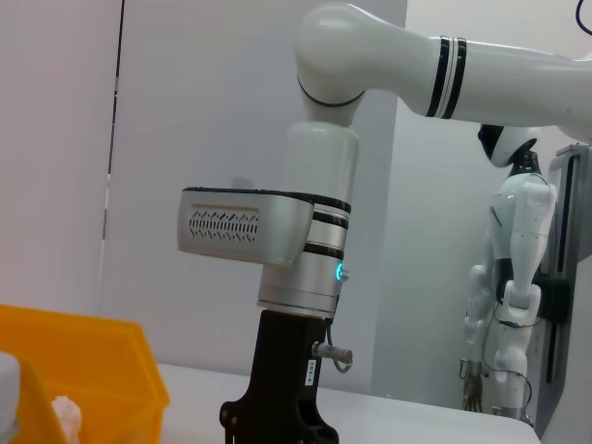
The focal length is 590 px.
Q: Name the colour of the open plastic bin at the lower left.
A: The bin is yellow-orange.
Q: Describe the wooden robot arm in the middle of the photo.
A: The arm isn't wooden; it's smooth and white.
Q: How far into the scene is the spot @ (x=74, y=380), counting from the camera? Reply in plain English.
A: Approximately 495 millimetres.
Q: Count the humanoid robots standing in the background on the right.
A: There is one humanoid robot in the background.
